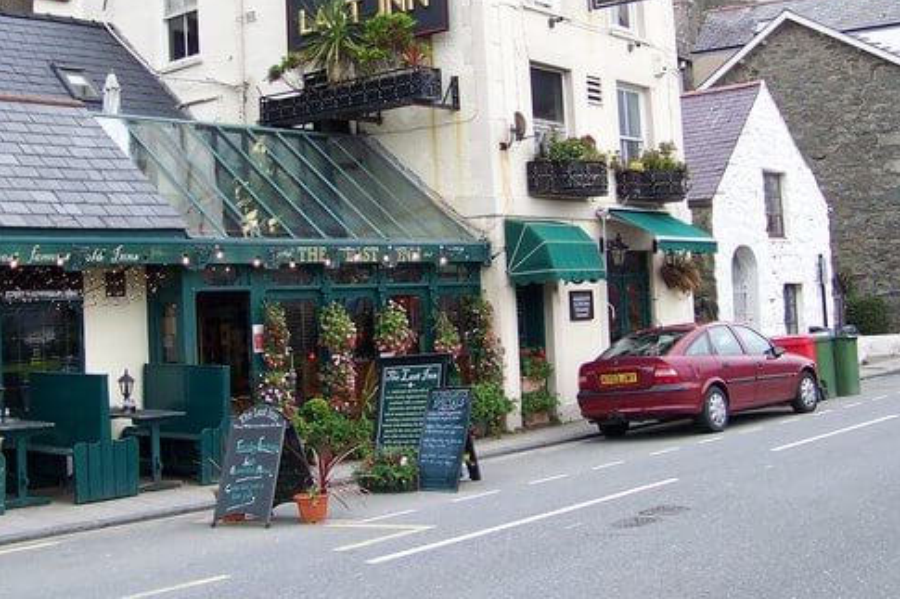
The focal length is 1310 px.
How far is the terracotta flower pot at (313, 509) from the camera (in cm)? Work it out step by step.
Endpoints: (294, 500), (329, 500)
Real span ≈ 33.1 cm
Span in the image = 329 − 294 = 35 px
Depth = focal length × real span ÷ span in the image = 1310 × 33.1 ÷ 35 = 1238.9 cm
